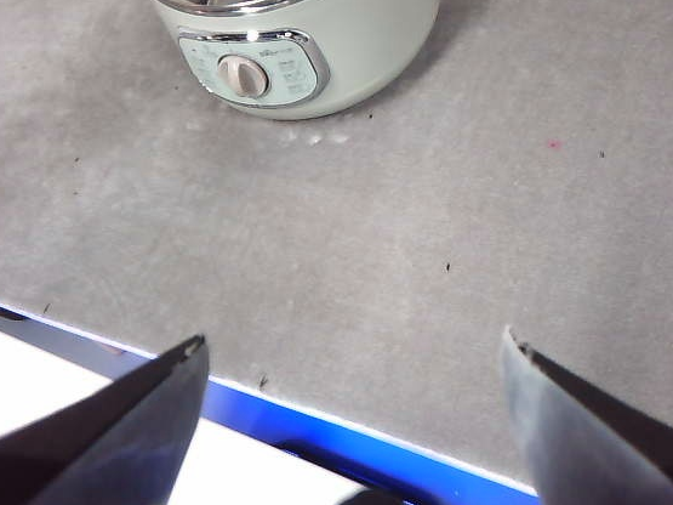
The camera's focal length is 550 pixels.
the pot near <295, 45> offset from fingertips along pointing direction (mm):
306
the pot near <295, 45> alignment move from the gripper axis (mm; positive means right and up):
[-49, 62]
